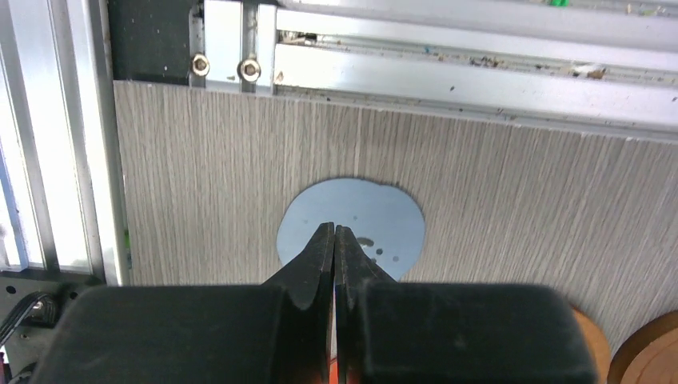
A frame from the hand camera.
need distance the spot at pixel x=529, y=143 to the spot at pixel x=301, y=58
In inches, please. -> It's about 5.4in.
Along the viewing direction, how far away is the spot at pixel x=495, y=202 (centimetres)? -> About 20.1cm.
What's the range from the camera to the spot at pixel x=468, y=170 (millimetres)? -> About 196mm from the camera.
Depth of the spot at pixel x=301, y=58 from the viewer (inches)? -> Roughly 7.6in from the viewpoint.
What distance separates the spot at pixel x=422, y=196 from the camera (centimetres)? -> It's roughly 20.1cm from the lens.
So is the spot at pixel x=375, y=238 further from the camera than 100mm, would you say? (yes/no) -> yes
